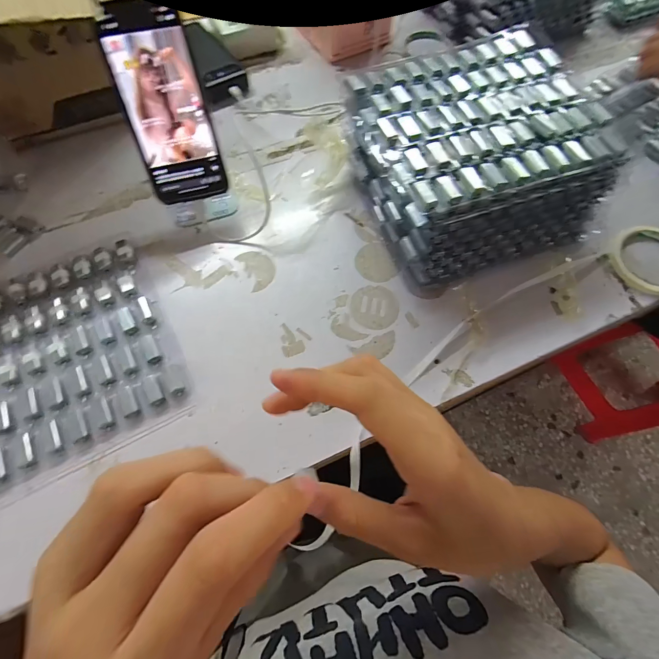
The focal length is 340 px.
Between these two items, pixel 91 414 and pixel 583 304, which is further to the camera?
pixel 583 304

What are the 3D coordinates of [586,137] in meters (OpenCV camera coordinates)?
(0.259, -0.193, 0.343)

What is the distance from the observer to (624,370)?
1.12 meters

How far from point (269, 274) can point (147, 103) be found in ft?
0.68

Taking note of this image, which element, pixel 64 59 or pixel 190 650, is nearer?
pixel 190 650

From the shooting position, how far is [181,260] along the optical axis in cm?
40.1

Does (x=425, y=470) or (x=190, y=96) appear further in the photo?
(x=190, y=96)

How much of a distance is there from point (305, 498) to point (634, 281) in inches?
18.70

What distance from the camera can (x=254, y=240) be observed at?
429mm

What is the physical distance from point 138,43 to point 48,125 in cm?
21.8

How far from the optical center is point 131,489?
10.4 cm

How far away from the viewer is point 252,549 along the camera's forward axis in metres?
0.10

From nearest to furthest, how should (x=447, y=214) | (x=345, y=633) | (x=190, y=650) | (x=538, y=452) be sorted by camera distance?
(x=190, y=650), (x=345, y=633), (x=447, y=214), (x=538, y=452)

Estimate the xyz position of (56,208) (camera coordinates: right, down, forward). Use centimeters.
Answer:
(-33.3, -14.8, 41.6)

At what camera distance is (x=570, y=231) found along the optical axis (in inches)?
15.95

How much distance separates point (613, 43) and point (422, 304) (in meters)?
0.61

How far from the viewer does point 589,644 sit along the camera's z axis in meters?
0.21

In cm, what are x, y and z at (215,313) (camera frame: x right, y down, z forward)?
(-12.5, -1.8, 37.5)

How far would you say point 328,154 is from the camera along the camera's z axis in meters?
0.41

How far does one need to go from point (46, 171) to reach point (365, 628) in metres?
0.59

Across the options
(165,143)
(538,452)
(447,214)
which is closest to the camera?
(447,214)

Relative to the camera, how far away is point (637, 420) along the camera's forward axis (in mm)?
896

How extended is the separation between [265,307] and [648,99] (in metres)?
0.64
